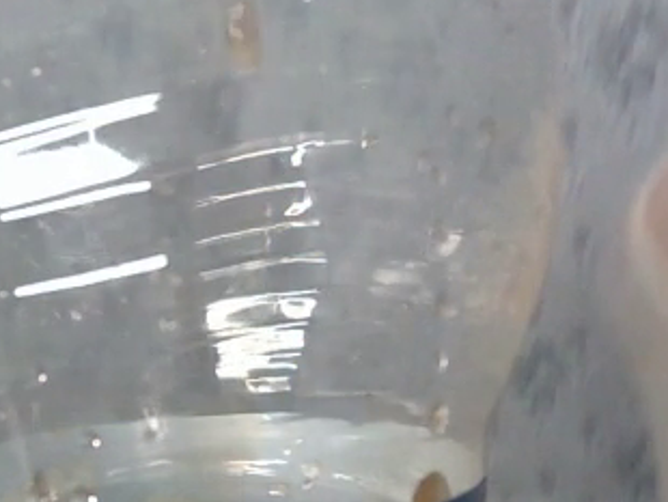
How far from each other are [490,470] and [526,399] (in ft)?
0.209

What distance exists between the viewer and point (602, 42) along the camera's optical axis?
464 millimetres

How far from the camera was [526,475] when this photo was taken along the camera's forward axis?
1.907ft

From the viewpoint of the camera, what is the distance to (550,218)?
48.7cm

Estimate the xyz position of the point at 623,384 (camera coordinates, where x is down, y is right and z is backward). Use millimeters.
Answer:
(83, 175, -539)

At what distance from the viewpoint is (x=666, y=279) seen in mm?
217

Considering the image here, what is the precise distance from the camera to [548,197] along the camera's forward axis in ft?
1.576

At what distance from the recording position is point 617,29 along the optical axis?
460mm

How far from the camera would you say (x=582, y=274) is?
517 millimetres

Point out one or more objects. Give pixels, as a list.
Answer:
- bottle [207, 328]

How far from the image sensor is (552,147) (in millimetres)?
478

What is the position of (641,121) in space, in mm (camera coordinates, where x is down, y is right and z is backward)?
(-67, 160, -476)
